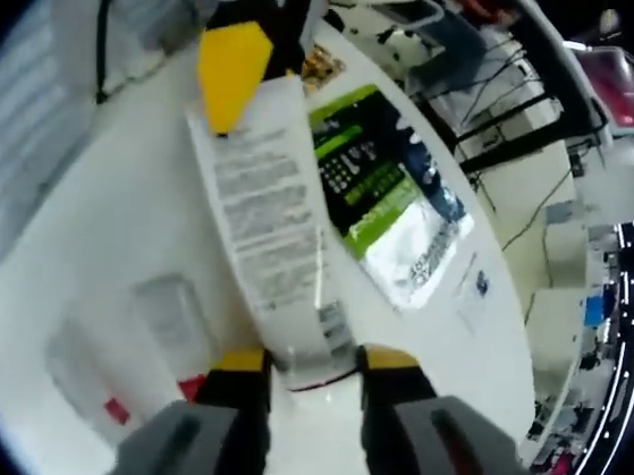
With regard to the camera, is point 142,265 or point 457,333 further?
point 457,333

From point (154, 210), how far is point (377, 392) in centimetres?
13.6

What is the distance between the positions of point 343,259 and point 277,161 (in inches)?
2.83

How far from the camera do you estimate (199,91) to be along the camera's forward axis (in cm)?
12.4

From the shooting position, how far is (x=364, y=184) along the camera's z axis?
0.509ft

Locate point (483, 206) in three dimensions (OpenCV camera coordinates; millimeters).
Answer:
(1229, -233, 1428)

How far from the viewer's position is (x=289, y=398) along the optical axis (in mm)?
120

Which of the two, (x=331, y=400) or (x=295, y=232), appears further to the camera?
(x=331, y=400)

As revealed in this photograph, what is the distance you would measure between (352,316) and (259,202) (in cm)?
9.0

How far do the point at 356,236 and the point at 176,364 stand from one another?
0.133m

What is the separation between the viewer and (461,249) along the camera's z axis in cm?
18.9

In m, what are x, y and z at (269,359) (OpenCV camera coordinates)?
(-0.022, 0.057, 0.098)

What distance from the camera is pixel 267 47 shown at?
2.79 inches

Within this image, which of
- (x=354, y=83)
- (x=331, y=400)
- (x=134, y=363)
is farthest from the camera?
(x=354, y=83)

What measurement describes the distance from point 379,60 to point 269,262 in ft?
5.358

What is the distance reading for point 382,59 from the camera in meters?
1.189

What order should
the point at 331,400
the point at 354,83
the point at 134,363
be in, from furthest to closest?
the point at 354,83 → the point at 331,400 → the point at 134,363

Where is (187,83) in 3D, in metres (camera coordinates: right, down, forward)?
(-0.090, -0.109, 0.122)

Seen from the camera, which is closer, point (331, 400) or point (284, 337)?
point (284, 337)

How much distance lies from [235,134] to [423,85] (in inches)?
57.54

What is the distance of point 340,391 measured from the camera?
0.131 metres

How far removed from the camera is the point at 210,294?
0.114 m

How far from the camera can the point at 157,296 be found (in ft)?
0.338
